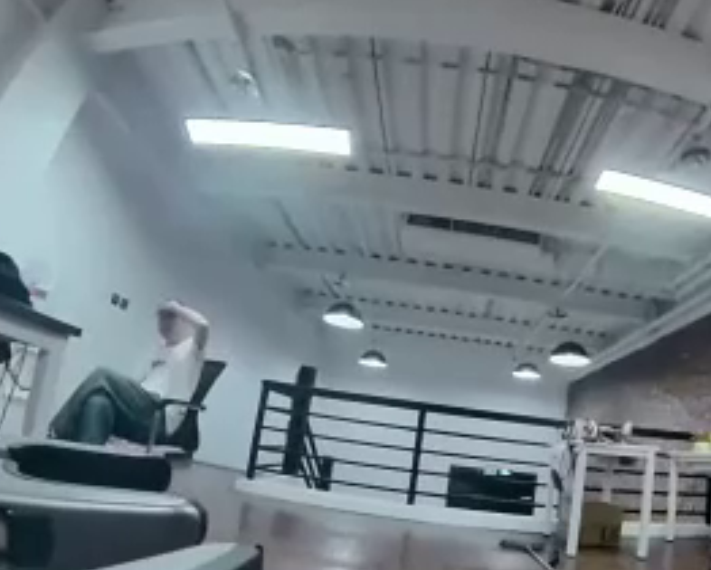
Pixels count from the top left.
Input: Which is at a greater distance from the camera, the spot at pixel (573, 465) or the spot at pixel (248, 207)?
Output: The spot at pixel (248, 207).
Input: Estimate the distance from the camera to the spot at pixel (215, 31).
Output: 7.5 ft.
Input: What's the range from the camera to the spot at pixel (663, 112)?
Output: 7.2 ft.
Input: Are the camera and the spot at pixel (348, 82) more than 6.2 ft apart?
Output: Yes.
